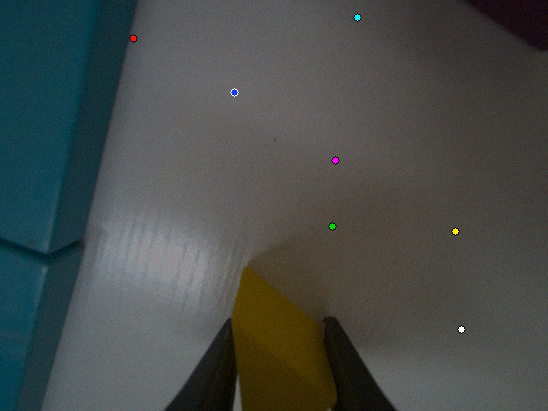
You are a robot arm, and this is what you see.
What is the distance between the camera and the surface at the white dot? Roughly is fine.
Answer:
Depth: 11cm.
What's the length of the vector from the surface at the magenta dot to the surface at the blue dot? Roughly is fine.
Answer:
Best guess: 4cm.
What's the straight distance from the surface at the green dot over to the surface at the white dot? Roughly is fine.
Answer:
Around 8cm.
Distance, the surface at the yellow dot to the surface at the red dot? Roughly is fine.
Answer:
Approximately 14cm.
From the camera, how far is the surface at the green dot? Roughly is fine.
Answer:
About 9cm from the camera.
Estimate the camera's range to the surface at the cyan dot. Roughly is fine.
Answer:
It's roughly 8cm from the lens.
